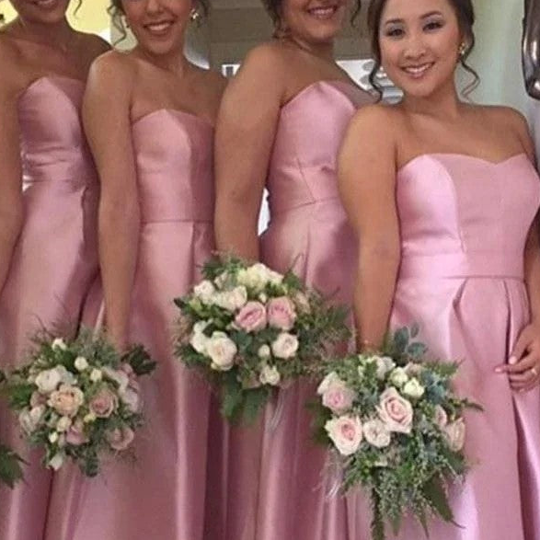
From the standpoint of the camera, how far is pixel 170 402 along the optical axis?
1695 mm

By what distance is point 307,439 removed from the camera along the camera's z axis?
1663 millimetres

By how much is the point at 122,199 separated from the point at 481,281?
68cm

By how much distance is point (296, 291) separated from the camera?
1492 millimetres

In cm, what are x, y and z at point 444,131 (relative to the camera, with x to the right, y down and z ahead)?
(32, -25, 161)

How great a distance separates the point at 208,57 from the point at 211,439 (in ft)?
4.46

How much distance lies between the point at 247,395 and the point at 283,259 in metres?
0.34

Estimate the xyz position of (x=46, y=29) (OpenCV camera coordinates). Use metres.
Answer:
(-0.47, -0.51, 1.87)

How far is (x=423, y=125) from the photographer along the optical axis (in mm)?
1610

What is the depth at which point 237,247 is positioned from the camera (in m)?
1.67

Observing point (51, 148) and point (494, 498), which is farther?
point (51, 148)

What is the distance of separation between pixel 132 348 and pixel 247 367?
30cm

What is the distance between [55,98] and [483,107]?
84 cm

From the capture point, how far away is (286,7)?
179 centimetres

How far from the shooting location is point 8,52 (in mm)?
1780

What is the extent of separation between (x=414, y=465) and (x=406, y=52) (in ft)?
2.40

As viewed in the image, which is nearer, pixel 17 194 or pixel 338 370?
pixel 338 370

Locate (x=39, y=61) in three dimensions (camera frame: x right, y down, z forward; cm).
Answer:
(-47, -43, 182)

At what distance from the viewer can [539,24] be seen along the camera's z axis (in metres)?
1.52

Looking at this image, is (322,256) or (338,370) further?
(322,256)

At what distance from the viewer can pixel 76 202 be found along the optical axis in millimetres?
1799
